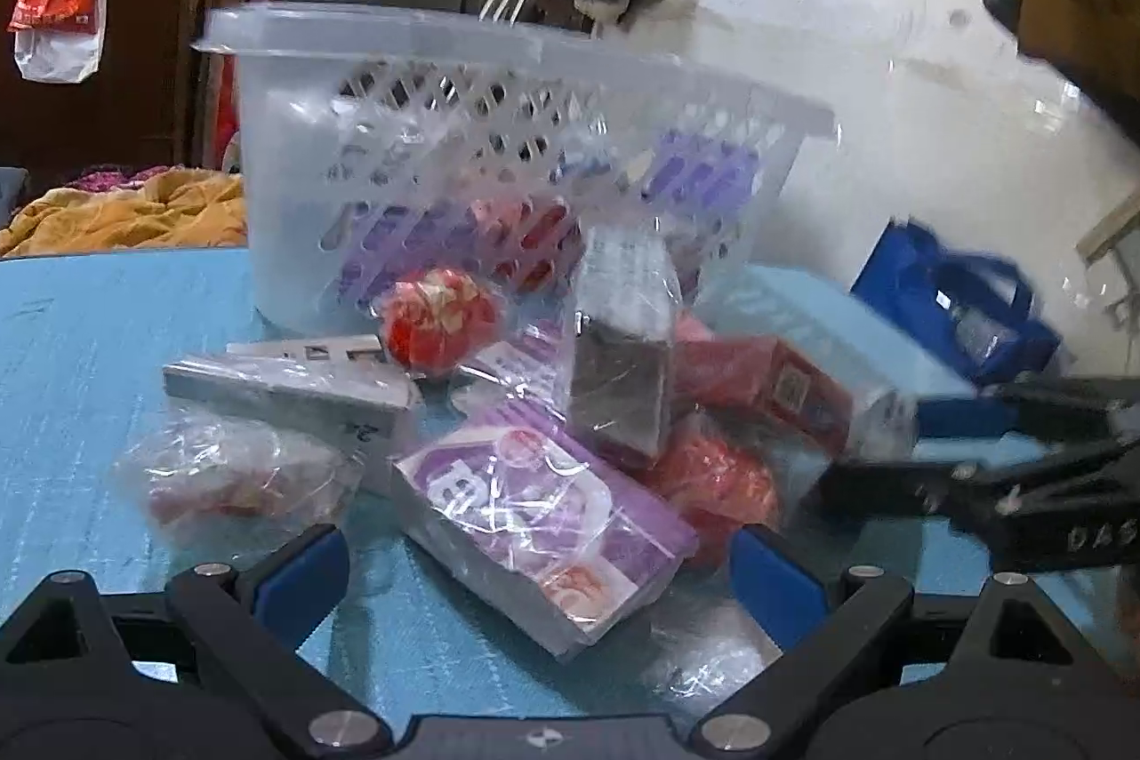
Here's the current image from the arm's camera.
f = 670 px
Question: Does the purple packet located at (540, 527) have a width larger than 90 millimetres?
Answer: No

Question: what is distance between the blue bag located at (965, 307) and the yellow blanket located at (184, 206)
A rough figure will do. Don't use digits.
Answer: One thousand one hundred seventy-one millimetres

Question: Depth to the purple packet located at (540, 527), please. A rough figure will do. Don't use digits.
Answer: One hundred forty-five millimetres

